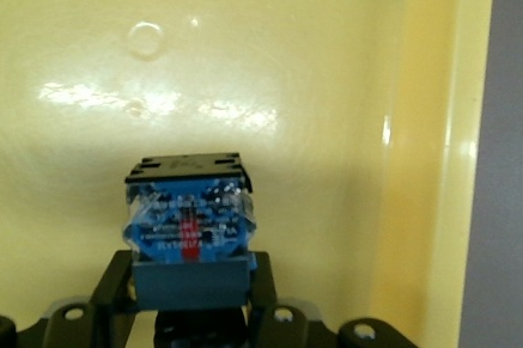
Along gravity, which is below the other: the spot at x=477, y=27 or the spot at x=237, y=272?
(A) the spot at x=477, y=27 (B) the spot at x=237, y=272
(A) the spot at x=477, y=27
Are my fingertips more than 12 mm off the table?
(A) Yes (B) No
(A) Yes
